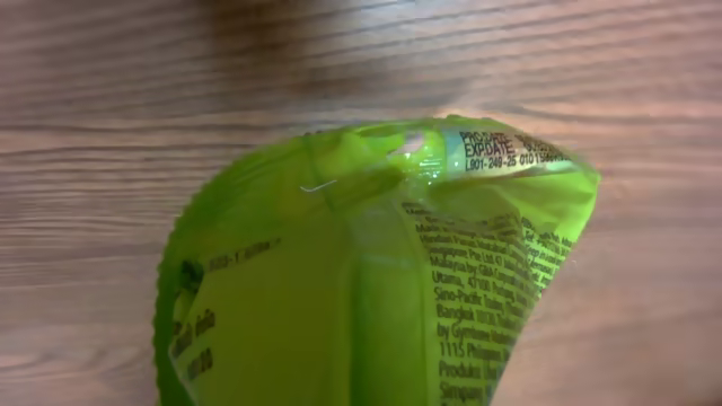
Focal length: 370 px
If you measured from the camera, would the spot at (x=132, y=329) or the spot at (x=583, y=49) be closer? The spot at (x=583, y=49)
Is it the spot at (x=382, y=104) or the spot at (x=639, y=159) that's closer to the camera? The spot at (x=382, y=104)
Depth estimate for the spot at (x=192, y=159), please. About 0.180 m
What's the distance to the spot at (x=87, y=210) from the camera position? About 0.192 m
